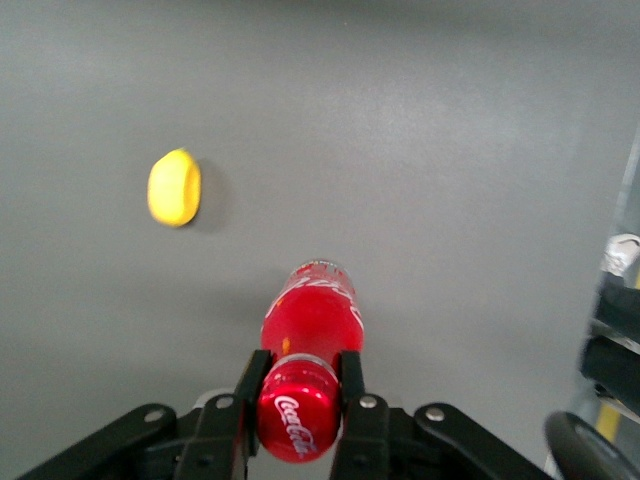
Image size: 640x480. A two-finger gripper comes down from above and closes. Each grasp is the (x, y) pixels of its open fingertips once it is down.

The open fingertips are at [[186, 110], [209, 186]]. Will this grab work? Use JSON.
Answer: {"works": false, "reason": "slips"}

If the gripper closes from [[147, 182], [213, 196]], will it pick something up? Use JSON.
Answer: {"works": true}

